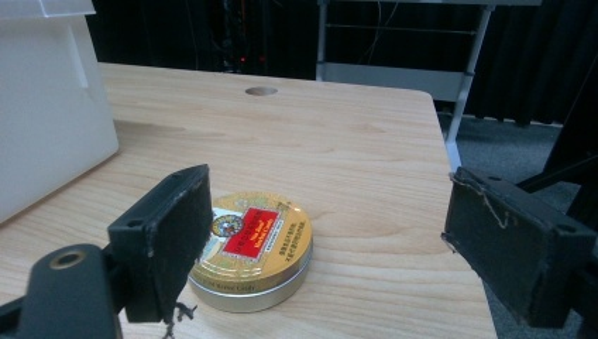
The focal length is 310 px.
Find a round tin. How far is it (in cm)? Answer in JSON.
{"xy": [247, 273], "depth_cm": 14.0}
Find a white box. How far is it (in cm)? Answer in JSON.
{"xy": [58, 140], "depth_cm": 21.8}
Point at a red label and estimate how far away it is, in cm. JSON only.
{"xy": [246, 243], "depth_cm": 15.6}
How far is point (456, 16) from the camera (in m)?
1.67
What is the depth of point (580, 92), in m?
0.96
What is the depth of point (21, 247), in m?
0.18
